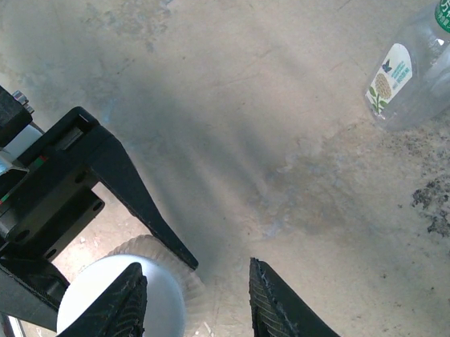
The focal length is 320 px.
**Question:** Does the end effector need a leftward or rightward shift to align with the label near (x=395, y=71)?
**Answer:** right

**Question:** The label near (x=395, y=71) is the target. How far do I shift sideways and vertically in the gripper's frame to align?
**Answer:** right by 6.2 in, then up by 1.1 in

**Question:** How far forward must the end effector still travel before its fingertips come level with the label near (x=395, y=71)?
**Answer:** 7.5 in

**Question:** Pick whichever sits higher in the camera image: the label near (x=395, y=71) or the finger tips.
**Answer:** the label near (x=395, y=71)

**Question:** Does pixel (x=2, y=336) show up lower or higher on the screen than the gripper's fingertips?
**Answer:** lower

